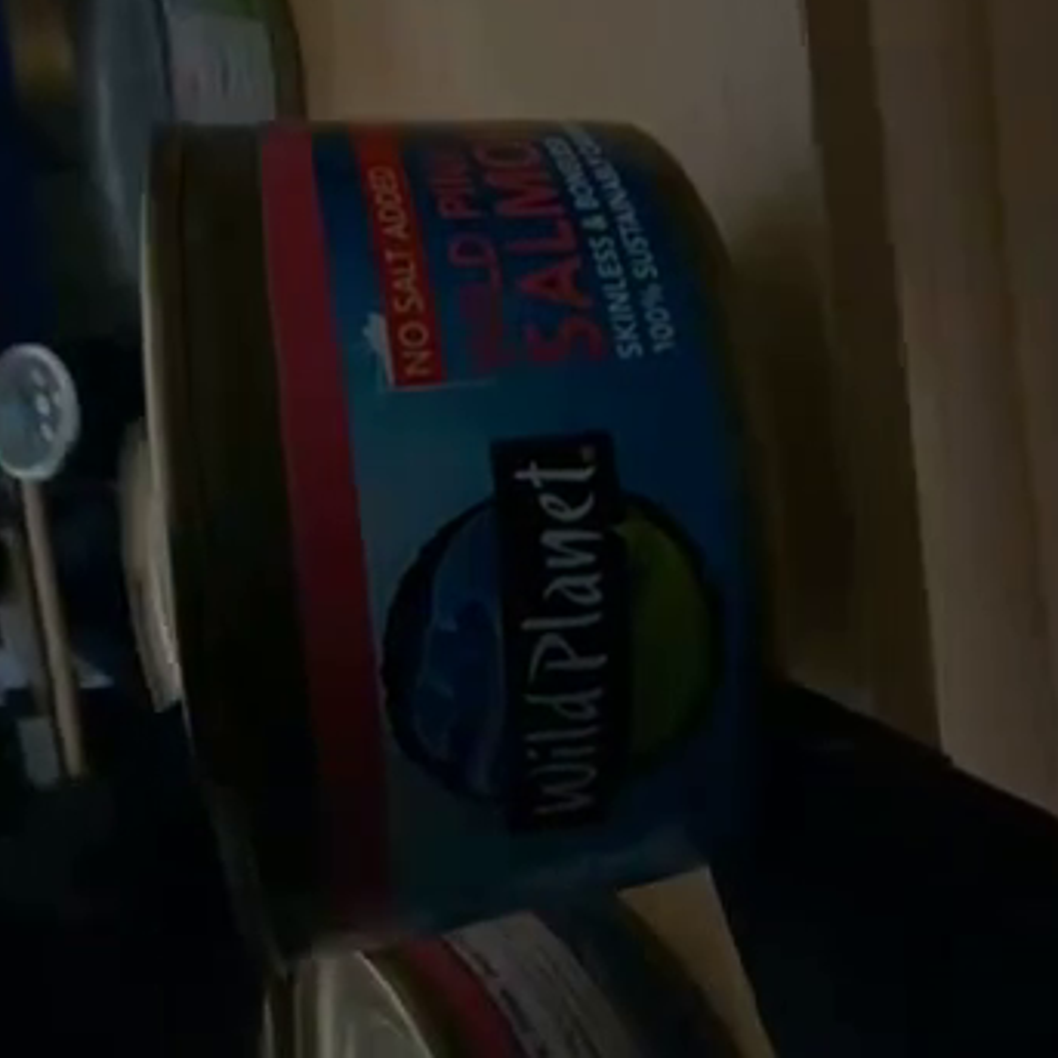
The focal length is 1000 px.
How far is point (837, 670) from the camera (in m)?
0.127
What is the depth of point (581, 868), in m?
0.090
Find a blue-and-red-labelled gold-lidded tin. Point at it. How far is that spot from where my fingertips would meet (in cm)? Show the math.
Where the fingertips would meet: at (509, 686), depth ≈ 11.0 cm
Blue-and-red-labelled gold-lidded tin: at (448, 488), depth ≈ 7.8 cm
Forward = object depth - fingertip depth = 7.8 - 11.0 = -3.2 cm
Right of the fingertips ≈ -0.8 cm
Down from the fingertips ≈ -2.1 cm
Total distance = sqrt(forward^2 + right^2 + down^2) = sqrt((-3.2)^2 + (-0.8)^2 + (-2.1)^2) = 3.9 cm
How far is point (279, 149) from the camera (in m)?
0.086
